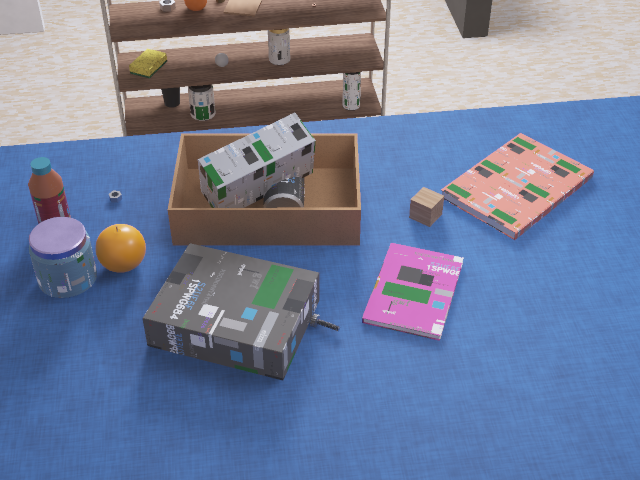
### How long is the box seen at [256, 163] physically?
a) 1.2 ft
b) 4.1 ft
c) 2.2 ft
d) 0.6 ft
d

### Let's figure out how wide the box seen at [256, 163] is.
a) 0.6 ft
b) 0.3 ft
b

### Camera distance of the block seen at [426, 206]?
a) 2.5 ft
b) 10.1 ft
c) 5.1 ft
c

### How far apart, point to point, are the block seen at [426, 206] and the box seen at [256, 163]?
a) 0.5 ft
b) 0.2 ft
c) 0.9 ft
c

